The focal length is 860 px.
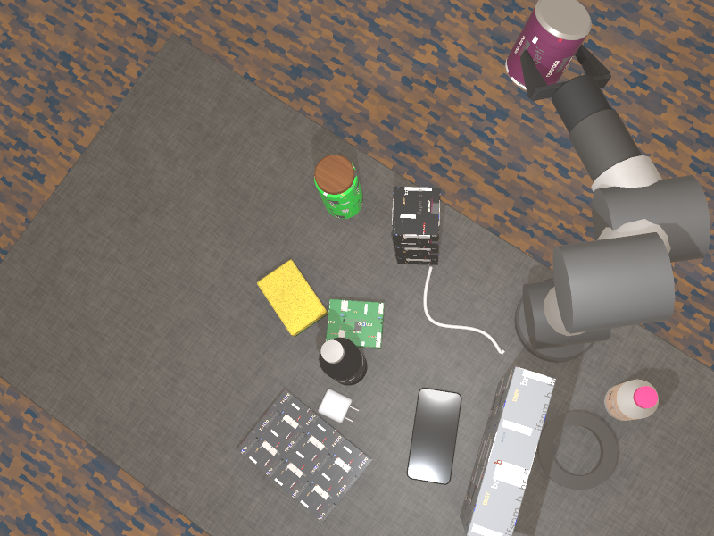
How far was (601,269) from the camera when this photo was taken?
901mm

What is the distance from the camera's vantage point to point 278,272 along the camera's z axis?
138.5 cm

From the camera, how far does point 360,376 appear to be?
1.316 m

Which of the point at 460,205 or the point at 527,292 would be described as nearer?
the point at 527,292

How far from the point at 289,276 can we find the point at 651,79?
1.171 m

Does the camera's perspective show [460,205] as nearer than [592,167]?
No

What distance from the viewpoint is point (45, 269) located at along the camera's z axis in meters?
1.449

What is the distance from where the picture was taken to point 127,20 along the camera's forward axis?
222.7 cm

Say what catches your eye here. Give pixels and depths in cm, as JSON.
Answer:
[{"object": "sponge", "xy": [292, 298], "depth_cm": 137.4}, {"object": "charger", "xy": [336, 406], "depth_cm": 134.2}, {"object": "bottle", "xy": [631, 400], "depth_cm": 119.6}]

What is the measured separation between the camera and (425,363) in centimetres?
136.1

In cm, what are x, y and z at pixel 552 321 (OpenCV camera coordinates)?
(26.7, 7.3, 117.4)

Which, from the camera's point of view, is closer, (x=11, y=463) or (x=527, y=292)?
(x=527, y=292)

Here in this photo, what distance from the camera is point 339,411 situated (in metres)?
1.340

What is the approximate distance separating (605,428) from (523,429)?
307mm

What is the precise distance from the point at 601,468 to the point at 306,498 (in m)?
0.447

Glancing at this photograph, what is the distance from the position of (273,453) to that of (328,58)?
3.809ft

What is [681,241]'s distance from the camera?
3.145 feet

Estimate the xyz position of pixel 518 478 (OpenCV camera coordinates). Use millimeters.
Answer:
(195, 253, 1033)
